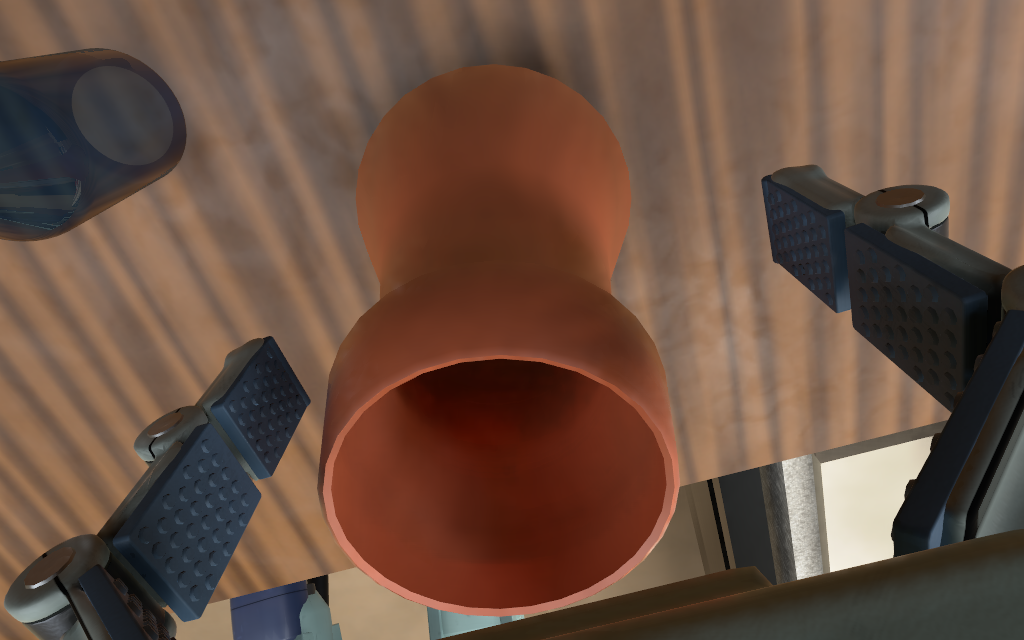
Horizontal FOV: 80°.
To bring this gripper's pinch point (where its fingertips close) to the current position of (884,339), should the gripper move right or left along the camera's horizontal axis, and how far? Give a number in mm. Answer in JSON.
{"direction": "right", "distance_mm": 71}

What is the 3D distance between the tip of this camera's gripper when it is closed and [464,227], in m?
0.030

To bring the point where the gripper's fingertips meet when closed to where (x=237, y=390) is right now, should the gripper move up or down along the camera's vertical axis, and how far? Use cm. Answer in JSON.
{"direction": "down", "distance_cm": 2.4}

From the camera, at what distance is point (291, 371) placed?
0.581 ft

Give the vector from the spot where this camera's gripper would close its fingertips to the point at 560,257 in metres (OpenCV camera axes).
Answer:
(0.013, -0.012, 0.007)

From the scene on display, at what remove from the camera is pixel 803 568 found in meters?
0.702

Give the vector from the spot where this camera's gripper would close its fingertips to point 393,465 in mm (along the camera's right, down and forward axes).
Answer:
(-36, 49, 8)

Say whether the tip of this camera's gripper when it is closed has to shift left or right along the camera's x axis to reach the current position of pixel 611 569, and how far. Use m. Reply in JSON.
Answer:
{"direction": "right", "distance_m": 0.023}

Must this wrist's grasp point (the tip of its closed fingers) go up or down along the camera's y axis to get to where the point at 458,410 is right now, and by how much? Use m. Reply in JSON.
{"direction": "down", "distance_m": 0.039}

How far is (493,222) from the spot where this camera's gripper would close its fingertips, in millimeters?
27

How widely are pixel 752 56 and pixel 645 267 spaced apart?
0.427ft

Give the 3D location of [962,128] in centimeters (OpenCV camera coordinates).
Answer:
(25.7, -10.9, 34.9)

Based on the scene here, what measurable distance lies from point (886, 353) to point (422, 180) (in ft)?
0.531

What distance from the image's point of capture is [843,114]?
0.343 meters

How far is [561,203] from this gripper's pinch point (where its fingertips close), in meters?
0.054

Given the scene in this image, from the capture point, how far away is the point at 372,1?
1.013ft

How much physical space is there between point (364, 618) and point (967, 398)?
6.159 ft

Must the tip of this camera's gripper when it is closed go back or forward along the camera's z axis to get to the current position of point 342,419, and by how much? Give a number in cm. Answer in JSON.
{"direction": "back", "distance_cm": 4.7}

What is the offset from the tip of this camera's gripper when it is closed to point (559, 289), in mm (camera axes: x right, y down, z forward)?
(9, -1, -34)

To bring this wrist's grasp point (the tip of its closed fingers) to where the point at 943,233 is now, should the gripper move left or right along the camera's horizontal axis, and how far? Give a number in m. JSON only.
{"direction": "right", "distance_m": 0.081}
